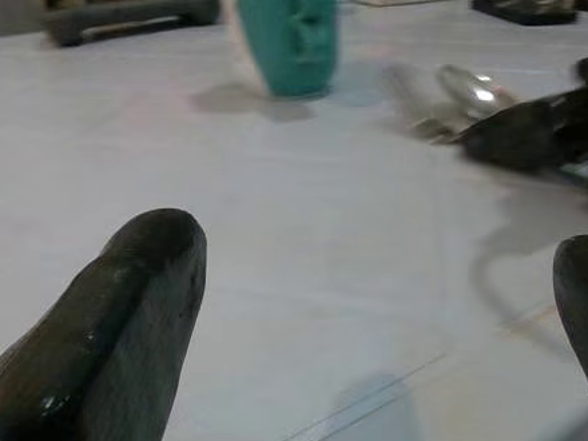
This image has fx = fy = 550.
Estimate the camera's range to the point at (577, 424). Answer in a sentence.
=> It's about 5.5 in away.
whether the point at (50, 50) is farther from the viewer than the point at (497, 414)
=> yes
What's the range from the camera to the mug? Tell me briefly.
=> Estimated at 13.4 in.
